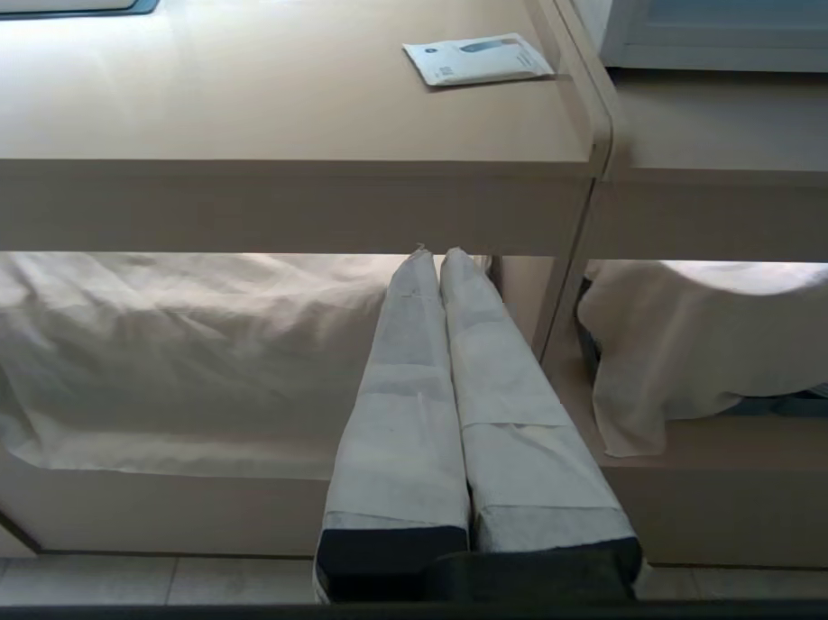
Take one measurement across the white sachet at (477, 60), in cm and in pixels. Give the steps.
Real size ~ 12.2 cm
Edges: (416, 66), (541, 54)
Apparent size = sqrt((541 - 416)**2 + (66 - 54)**2) = 126 px
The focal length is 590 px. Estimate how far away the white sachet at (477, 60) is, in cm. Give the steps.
Distance = focal length * real size / apparent size = 590 * 12.2 / 126 = 57.1 cm
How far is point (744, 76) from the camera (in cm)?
53.8
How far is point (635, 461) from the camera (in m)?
0.82
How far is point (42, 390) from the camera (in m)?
0.82
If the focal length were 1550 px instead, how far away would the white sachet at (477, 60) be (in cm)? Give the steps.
Distance = focal length * real size / apparent size = 1550 * 12.2 / 126 = 150.1 cm
